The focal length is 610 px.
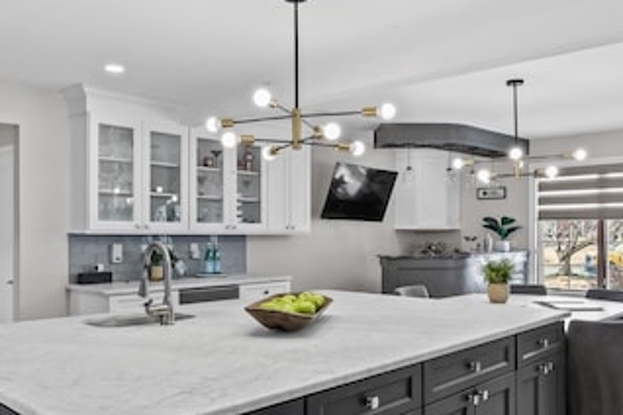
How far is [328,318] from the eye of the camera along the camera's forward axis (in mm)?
2825

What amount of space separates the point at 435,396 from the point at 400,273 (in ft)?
16.0

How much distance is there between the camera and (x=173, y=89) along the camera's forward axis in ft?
15.9

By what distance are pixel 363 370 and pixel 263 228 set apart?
411 cm

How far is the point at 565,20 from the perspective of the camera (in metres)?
3.11

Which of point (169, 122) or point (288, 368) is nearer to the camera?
point (288, 368)

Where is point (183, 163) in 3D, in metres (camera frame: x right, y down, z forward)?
(-1.12, -0.37, 5.29)

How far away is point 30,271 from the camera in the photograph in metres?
4.62

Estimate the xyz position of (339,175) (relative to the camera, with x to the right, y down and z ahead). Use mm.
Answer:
(302, -336, 6573)

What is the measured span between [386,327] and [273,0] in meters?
1.73

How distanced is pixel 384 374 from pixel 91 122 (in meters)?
3.62

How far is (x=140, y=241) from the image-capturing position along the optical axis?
538 cm

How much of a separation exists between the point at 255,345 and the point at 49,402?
2.75ft

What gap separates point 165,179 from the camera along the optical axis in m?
5.23

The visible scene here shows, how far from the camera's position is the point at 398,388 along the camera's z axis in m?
1.98

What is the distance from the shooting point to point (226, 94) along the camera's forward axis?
16.3 feet

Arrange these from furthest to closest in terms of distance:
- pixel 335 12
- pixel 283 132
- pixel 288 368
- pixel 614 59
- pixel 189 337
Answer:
1. pixel 283 132
2. pixel 614 59
3. pixel 335 12
4. pixel 189 337
5. pixel 288 368

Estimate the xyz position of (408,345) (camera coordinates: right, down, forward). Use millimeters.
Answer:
(345, 496, 2144)

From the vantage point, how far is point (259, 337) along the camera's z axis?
7.57ft

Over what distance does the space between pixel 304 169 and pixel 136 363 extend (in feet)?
14.5

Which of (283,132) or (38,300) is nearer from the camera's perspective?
(38,300)

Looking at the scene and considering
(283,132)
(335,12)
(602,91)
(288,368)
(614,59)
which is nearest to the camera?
(288,368)
